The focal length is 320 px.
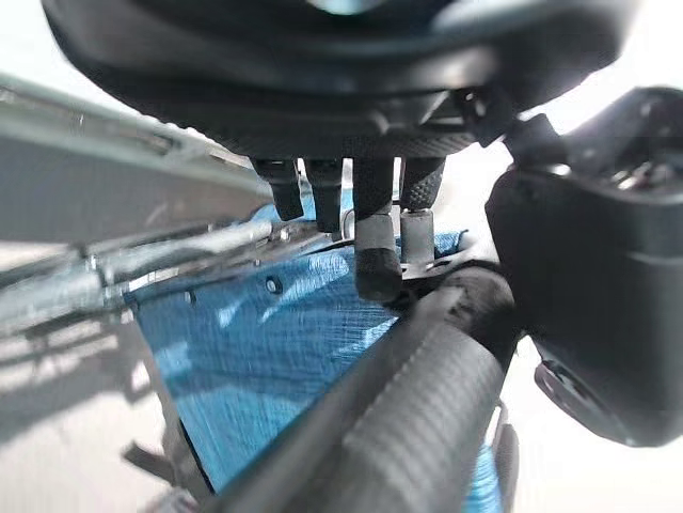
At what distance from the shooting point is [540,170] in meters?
0.063

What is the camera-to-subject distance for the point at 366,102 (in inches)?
2.37

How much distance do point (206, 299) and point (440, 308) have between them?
0.700ft

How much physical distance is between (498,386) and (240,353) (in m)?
0.204

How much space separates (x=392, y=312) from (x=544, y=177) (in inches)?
3.34

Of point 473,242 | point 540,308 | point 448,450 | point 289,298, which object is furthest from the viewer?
point 289,298

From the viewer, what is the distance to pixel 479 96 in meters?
0.061

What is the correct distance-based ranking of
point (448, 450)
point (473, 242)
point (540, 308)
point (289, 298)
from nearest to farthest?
point (448, 450) → point (540, 308) → point (473, 242) → point (289, 298)

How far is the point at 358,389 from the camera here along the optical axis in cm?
6.3

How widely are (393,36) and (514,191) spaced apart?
0.128ft

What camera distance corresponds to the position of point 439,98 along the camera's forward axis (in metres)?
0.063

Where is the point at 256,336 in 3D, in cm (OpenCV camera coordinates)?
(-6.9, 4.6, 22.0)

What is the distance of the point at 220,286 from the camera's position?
0.766 feet

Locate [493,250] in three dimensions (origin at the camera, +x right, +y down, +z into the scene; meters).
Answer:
(0.044, -0.006, 0.105)

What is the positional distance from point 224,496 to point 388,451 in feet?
0.119

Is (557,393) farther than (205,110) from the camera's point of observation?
Yes

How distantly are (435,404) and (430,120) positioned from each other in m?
0.057

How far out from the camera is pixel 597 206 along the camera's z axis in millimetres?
56

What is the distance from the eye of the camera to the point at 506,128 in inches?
2.50

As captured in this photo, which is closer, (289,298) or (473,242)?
(473,242)

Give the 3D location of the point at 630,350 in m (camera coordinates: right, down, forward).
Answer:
(0.056, 0.017, 0.066)

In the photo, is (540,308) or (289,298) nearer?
(540,308)

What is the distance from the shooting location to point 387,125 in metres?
0.066
